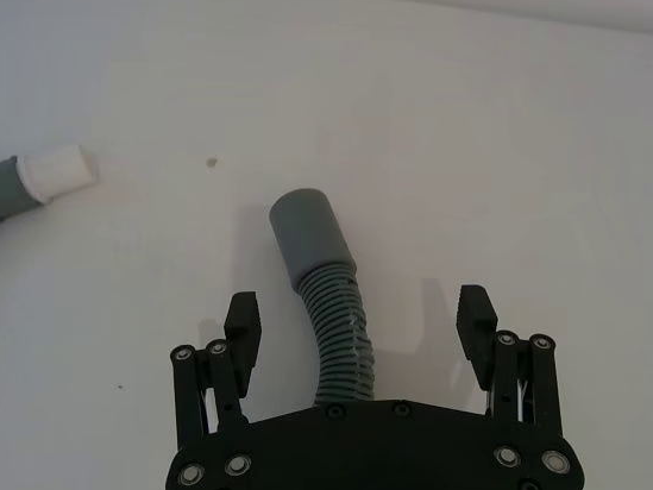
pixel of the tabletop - (494, 144)
